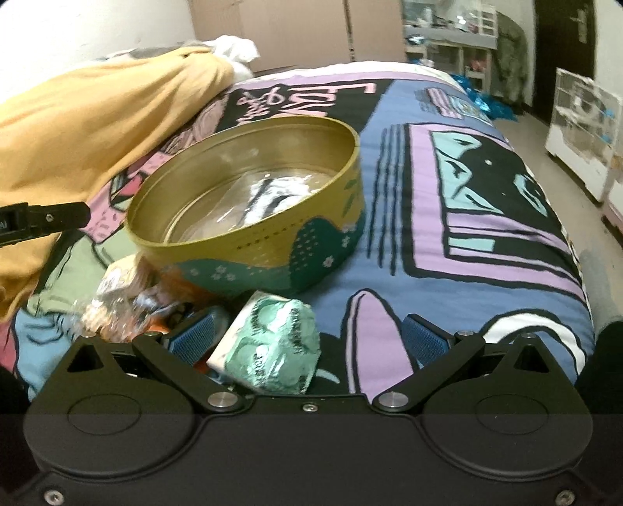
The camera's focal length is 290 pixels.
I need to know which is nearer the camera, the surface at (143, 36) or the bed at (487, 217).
The bed at (487, 217)
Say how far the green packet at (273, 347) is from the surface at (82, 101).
644 mm
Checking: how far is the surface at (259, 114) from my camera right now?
612 mm
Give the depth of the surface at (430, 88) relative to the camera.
621 mm
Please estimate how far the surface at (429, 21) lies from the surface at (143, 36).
2237 mm
